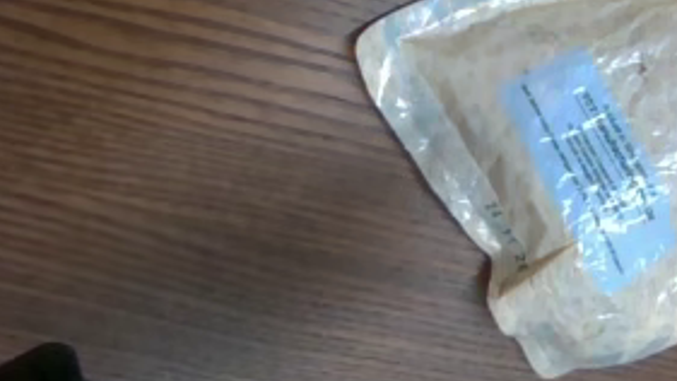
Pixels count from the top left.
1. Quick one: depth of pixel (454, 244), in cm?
approx. 27.7 cm
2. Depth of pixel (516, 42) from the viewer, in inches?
approx. 10.0 in
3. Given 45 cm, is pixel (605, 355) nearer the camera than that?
yes
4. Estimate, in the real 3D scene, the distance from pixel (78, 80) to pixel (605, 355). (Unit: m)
approx. 0.199 m
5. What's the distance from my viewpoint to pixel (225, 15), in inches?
approx. 10.3 in
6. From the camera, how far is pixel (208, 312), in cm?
approx. 27.7 cm
